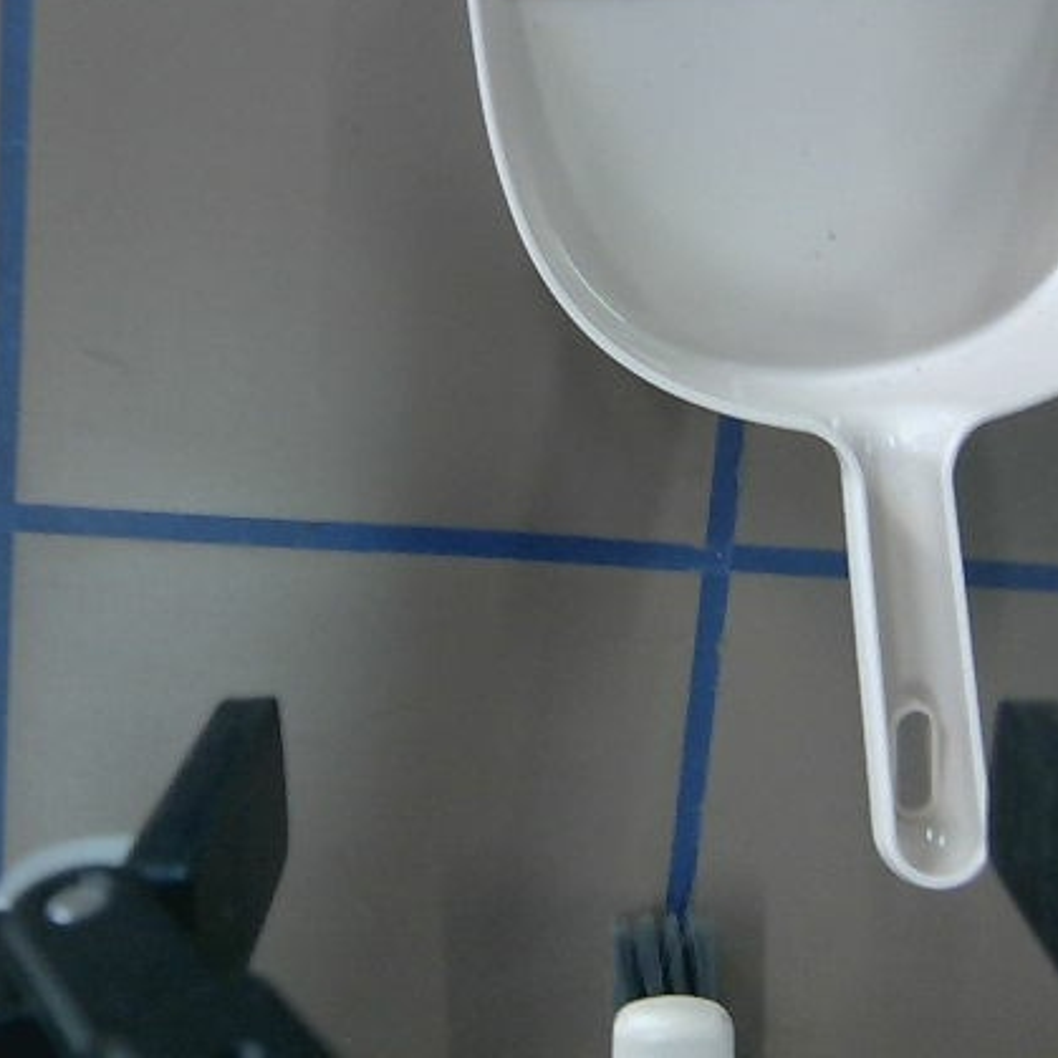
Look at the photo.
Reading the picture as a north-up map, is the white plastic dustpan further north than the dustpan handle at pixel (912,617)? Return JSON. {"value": "yes"}
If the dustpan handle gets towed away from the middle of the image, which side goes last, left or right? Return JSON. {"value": "left"}
